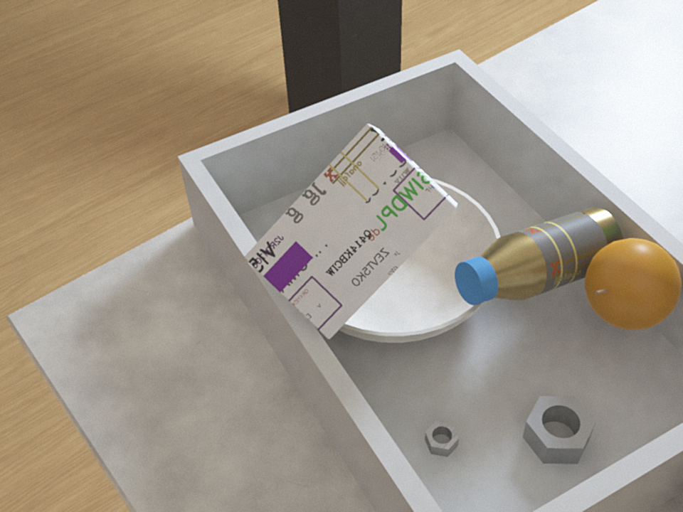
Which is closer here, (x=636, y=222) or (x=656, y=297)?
(x=656, y=297)

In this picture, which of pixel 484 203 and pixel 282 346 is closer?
pixel 282 346

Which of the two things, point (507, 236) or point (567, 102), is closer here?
point (507, 236)

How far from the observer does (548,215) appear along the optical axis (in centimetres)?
69.8

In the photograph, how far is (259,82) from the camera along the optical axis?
218.2 centimetres

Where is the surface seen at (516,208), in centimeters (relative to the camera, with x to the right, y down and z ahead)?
(14.4, -4.0, 71.6)

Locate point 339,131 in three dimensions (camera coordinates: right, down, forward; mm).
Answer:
(-2, -102, 717)

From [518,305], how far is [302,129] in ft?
0.72

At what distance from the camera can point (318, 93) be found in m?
1.85

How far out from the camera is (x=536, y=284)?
1.887 ft

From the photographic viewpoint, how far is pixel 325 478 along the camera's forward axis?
56.4cm

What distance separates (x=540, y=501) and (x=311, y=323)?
0.18 metres

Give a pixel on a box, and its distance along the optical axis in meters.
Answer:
[351,230], 0.535 meters

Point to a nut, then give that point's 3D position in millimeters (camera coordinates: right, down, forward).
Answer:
(565, 415), at (148, 105, 573)

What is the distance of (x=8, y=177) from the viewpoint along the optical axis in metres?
1.98

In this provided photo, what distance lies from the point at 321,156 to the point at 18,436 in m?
1.05

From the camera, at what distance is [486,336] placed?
0.63 m

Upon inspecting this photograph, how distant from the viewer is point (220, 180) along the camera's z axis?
686mm

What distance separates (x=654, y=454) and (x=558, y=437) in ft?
0.25
